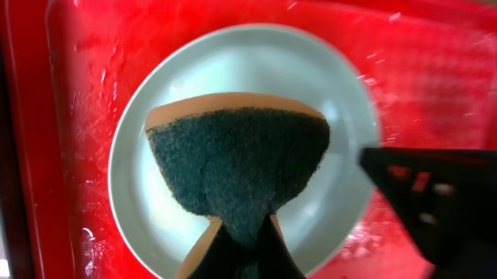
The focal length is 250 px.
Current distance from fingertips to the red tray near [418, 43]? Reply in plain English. The gap from the gripper tips to the red tray near [418, 43] is around 21.7 centimetres.
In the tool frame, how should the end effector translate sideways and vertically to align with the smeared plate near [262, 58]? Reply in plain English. The in-plane displacement from the gripper axis to the smeared plate near [262, 58] amounts to 1.0 centimetres to the right and 4.7 centimetres up.
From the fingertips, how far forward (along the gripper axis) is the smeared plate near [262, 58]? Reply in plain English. The approach depth from the fingertips to the smeared plate near [262, 58] is about 10.5 centimetres.
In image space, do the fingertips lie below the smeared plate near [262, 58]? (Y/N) Y.
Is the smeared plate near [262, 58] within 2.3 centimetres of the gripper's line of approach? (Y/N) N
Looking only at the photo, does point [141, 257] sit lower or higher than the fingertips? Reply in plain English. In the photo, point [141, 257] appears lower than the fingertips.
